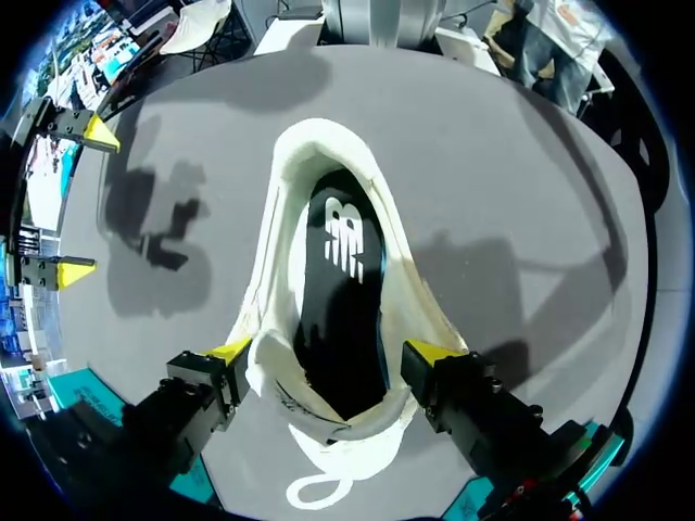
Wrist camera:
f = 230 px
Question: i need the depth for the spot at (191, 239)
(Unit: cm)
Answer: ~22.0cm

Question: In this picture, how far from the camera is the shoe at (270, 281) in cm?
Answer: ~11.9cm

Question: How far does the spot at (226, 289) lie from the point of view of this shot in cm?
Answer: ~21.3cm

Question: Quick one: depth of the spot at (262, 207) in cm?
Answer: ~21.6cm

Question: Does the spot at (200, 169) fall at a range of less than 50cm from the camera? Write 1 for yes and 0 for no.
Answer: 1

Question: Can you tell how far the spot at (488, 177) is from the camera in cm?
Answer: ~20.0cm

